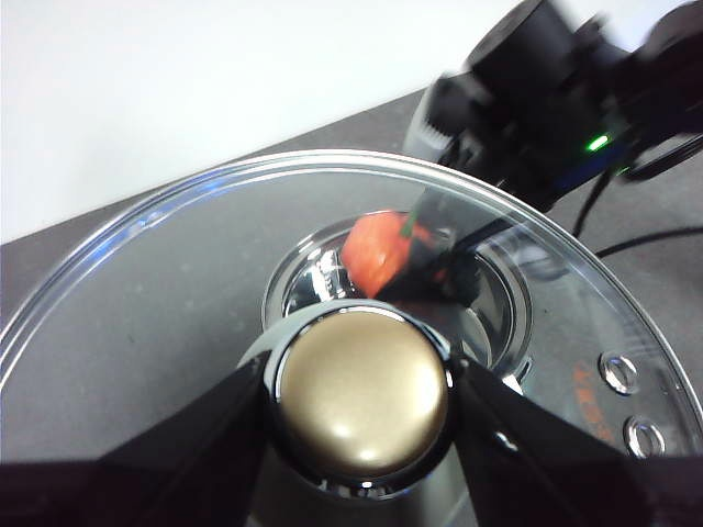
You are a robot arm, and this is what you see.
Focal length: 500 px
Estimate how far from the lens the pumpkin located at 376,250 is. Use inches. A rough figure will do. 9 in
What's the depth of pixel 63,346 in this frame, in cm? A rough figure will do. 19 cm
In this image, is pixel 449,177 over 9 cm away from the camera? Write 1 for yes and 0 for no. 1
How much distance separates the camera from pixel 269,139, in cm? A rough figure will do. 88 cm
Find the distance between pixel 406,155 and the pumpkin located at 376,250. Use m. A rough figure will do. 0.10 m
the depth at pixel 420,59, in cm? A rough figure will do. 95 cm
